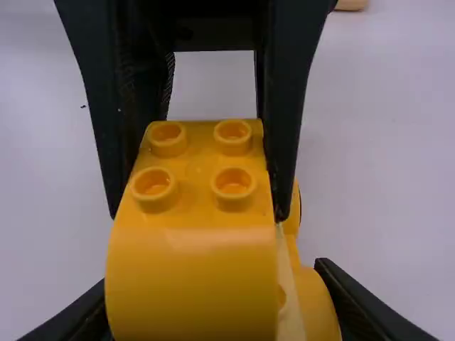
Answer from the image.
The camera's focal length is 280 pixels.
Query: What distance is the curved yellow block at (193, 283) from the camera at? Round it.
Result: 0.06m
